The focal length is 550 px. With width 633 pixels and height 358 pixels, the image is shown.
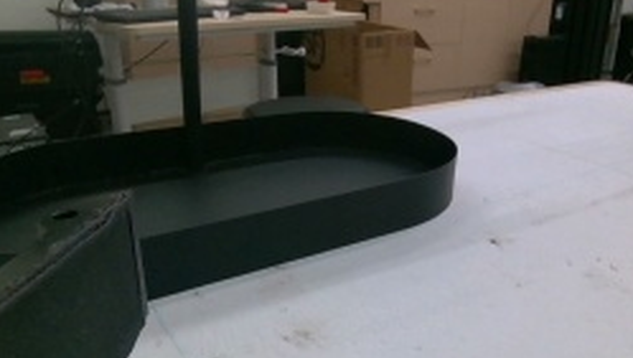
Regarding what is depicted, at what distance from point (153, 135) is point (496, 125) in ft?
1.015

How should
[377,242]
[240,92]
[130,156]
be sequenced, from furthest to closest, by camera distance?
[240,92] → [130,156] → [377,242]

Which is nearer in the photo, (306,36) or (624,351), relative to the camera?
(624,351)

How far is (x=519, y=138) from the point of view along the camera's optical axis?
474mm

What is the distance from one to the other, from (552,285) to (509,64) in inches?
136.45

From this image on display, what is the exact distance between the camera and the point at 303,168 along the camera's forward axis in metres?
0.400

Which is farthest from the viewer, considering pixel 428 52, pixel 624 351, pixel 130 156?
pixel 428 52

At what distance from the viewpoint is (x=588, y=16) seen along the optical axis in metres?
1.447

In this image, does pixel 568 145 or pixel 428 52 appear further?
pixel 428 52

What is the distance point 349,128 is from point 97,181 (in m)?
0.183

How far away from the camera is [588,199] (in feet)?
1.129

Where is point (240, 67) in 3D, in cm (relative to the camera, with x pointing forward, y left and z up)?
(207.7, 27.9, 41.5)

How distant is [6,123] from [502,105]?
157.6cm

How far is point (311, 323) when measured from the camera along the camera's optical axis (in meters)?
0.225

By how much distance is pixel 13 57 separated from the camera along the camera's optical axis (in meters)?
2.348

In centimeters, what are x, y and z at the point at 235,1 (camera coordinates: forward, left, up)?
(187.0, 26.9, 59.4)

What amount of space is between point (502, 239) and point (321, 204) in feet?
0.337

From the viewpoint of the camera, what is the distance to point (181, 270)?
0.243m

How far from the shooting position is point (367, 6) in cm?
246.4

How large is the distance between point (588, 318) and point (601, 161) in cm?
23.2

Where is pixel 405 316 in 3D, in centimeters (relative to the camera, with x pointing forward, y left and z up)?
(22.9, -3.7, -5.8)

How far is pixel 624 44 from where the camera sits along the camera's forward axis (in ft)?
11.942

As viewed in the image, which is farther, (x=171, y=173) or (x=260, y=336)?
(x=171, y=173)
